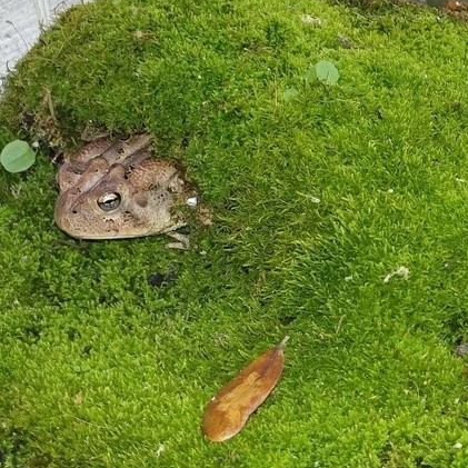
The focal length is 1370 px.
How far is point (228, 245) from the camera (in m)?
0.443
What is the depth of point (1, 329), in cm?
41.9
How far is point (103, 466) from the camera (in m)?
0.380
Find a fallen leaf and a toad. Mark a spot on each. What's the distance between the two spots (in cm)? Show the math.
Fallen leaf: at (242, 395), depth ≈ 40.0 cm
Toad: at (119, 191), depth ≈ 44.0 cm
Difference across the image ≈ 7.4 cm
Depth difference = 44.0 - 40.0 = 4.0 cm
Distance = √(difference across the image² + depth difference²) = √(7.4² + 4.0²) = 8.4 cm
